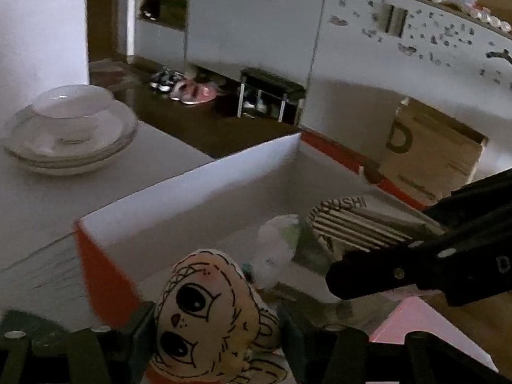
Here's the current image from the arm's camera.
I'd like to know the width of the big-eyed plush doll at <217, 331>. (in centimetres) 4.3 cm or so.
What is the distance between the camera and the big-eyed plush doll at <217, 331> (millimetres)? That's 128 mm.
